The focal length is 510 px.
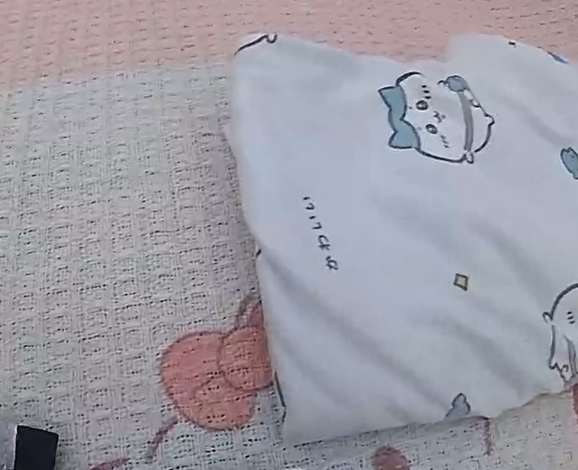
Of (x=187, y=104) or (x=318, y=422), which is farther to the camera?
(x=187, y=104)

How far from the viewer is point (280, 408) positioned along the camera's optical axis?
132 mm

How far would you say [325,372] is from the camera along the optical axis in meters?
0.13

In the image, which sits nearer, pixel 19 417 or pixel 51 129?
pixel 19 417

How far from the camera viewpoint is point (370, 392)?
0.13m

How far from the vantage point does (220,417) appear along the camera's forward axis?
12.8 centimetres

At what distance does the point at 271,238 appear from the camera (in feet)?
0.45

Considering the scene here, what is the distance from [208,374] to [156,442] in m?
0.02

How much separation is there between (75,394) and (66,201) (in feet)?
0.22

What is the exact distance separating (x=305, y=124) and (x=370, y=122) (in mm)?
23

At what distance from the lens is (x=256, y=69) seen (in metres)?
0.17

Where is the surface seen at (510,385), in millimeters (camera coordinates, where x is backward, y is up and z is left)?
(-141, -40, -69)

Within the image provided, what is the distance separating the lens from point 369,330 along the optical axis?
0.432 ft

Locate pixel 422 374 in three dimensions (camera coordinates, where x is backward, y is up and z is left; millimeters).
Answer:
(-132, -35, -37)

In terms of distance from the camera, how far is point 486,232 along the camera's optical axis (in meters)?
0.15

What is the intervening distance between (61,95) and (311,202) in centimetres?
11.4

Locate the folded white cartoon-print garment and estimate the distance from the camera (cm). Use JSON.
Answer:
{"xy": [471, 242], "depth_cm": 15.2}
